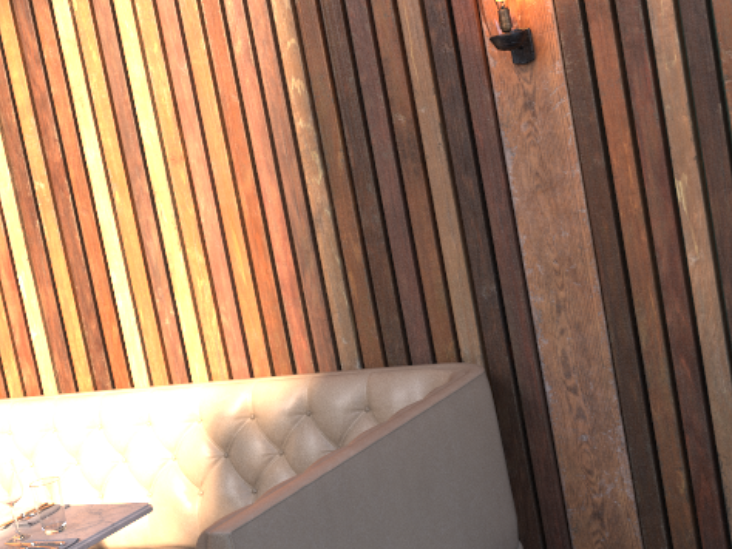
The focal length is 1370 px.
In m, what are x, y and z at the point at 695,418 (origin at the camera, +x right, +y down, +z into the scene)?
(1.04, 0.46, 4.34)

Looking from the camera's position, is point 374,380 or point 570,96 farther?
point 374,380

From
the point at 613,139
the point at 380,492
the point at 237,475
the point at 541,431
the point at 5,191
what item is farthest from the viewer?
the point at 5,191

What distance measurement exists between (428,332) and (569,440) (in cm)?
61

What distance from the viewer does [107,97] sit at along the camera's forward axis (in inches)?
204

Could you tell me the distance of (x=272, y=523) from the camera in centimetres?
324

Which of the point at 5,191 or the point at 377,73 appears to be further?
the point at 5,191

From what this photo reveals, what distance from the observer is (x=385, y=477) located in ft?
12.2

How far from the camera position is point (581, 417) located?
4.53 m

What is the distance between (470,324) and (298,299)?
677 millimetres

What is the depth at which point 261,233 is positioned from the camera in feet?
16.3

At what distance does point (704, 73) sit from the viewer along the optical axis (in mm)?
4123

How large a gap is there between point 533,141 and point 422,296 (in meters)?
0.69

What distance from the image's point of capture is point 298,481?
340cm

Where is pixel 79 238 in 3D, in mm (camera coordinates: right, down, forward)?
(-1132, -143, 5388)

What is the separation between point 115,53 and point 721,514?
2732mm

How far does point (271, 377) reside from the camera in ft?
16.3

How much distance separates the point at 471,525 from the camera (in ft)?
13.6

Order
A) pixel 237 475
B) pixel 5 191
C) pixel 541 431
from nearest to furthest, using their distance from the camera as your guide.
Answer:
pixel 541 431
pixel 237 475
pixel 5 191

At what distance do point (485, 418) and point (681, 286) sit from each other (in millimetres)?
739

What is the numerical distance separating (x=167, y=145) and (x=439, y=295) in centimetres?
121

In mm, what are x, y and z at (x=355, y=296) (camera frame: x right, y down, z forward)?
(-36, 80, 4839)

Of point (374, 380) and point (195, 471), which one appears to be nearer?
point (374, 380)
